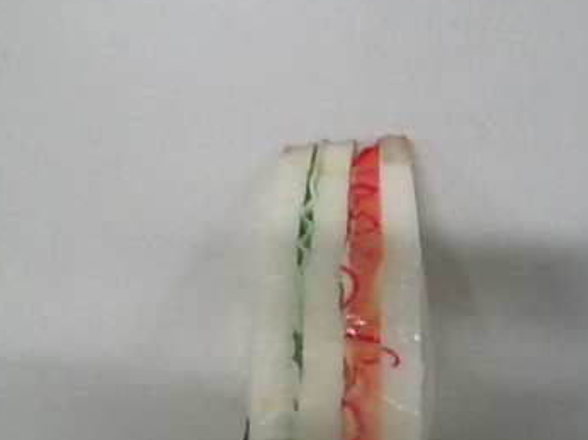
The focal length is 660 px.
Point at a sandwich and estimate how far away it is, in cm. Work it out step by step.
Pixel: (337, 350)
Edges: (249, 389), (428, 402)
Span in the image = sqrt((428 - 249)**2 + (402 - 389)**2) = 179 px
Physical span ~ 5.0 cm
Depth = focal length * physical span / span in the image = 660 * 5.0 / 179 = 18.4 cm
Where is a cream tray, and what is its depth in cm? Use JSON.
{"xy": [68, 180], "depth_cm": 25.5}
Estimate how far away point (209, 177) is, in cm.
24.9
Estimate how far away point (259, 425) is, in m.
0.18
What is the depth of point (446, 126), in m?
0.24
